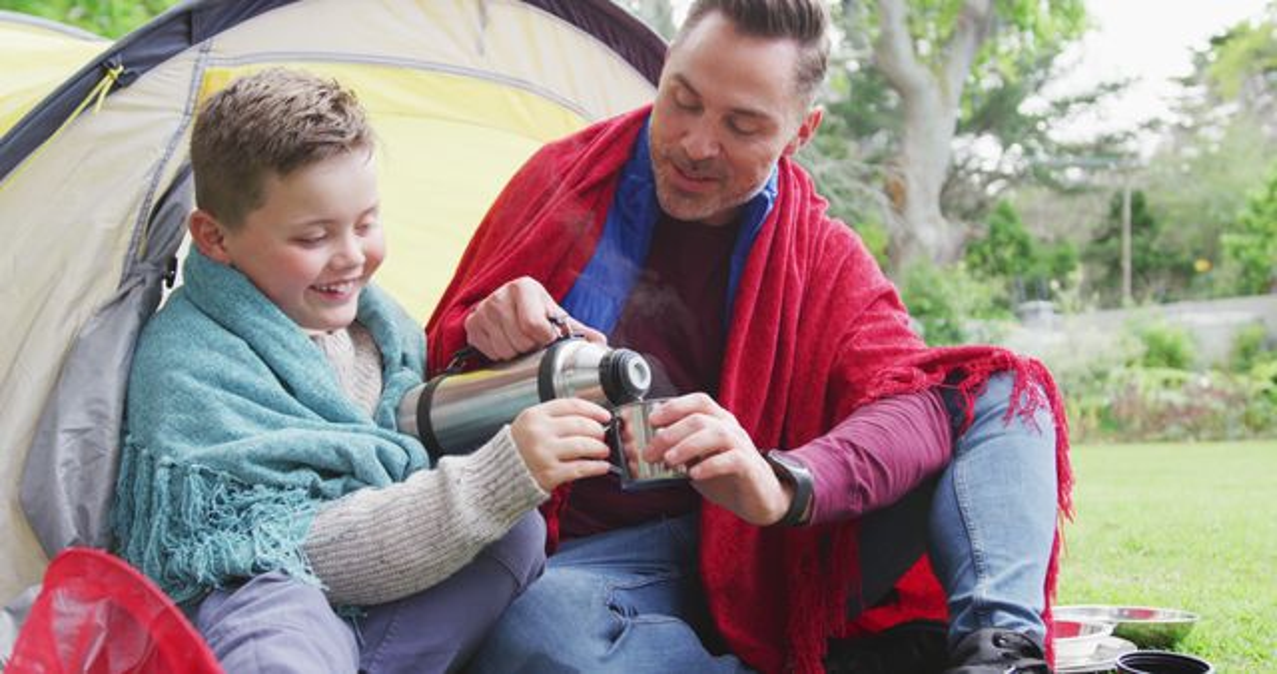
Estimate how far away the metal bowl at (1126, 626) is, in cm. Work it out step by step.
Edge pixels: (1054, 615), (1196, 622)
True size ≈ 28.5 cm
Size in the image = √((1196 − 1054)² + (622 − 615)²) = 142 px
Focal length ≈ 1290 px
Distance = focal length × true size ÷ size in the image = 1290 × 28.5 ÷ 142 = 258.9 cm
